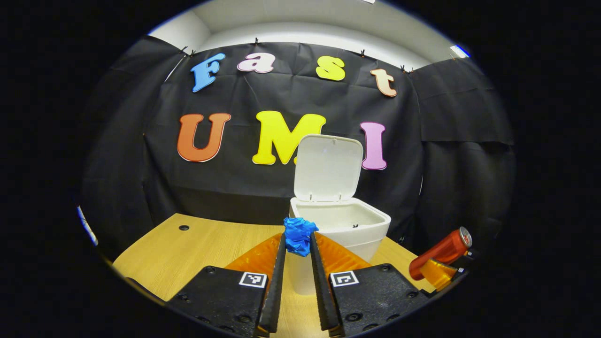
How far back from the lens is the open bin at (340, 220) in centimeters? 40.8
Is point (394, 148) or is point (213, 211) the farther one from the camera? point (394, 148)
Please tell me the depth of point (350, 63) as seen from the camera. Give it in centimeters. 70.9
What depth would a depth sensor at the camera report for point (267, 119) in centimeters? 64.0
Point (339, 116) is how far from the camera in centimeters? 70.7
